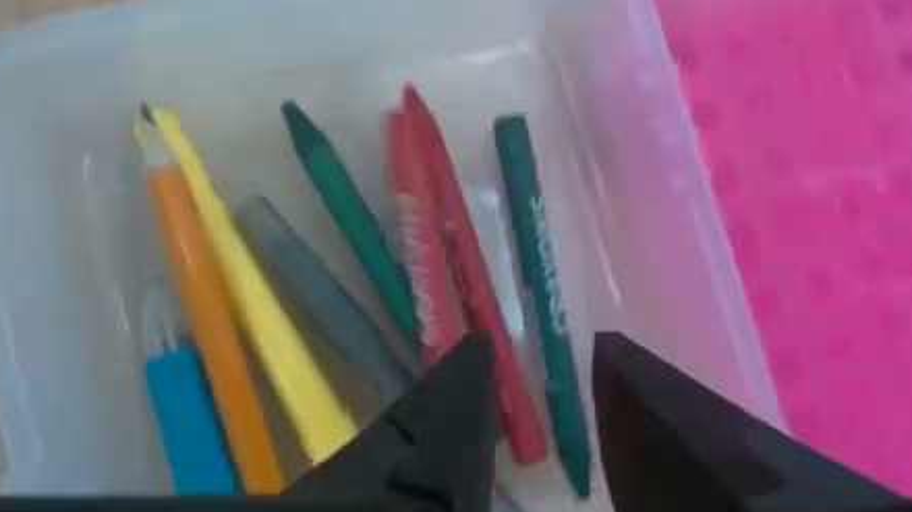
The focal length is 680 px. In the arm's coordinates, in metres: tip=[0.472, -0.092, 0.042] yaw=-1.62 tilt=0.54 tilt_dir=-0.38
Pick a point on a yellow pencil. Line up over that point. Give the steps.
Yellow pencil: pixel (324, 423)
Spot straight below the gripper: (485, 352)
Error right in the picture ~ -0.036 m
Error up in the picture ~ -0.014 m
Picture right, in the arm's axes = (cos(yaw), sin(yaw)) = (cos(-1.62), sin(-1.62)) = (-0.049, -0.999)
Picture up, in the arm's axes = (-sin(yaw), cos(yaw)) = (0.999, -0.049)
Move = error right * picture right + error up * picture up = -0.036 * (-0.049, -0.999) + (-0.014) * (0.999, -0.049) = (-0.012, 0.037) m
Goal = tip + move = (0.472, -0.092) + (-0.012, 0.037) = (0.460, -0.055) m
Distance to move = sqrt((-0.012)**2 + 0.037**2) = 0.039 m
Already lined up (within 0.02 m)? 0.039 >= 0.02, so no
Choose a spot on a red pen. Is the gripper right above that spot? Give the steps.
Red pen: pixel (523, 428)
Spot straight below the gripper: (485, 352)
Error right in the picture ~ 0.007 m
Error up in the picture ~ -0.017 m
Picture right, in the arm's axes = (cos(yaw), sin(yaw)) = (cos(-1.62), sin(-1.62)) = (-0.049, -0.999)
Picture up, in the arm's axes = (-sin(yaw), cos(yaw)) = (0.999, -0.049)
Move = error right * picture right + error up * picture up = 0.007 * (-0.049, -0.999) + (-0.017) * (0.999, -0.049) = (-0.017, -0.006) m
Goal = tip + move = (0.472, -0.092) + (-0.017, -0.006) = (0.455, -0.098) m
Distance to move = sqrt((-0.017)**2 + (-0.006)**2) = 0.018 m
Lined up (within 0.02 m)? 0.018 < 0.02, so yes
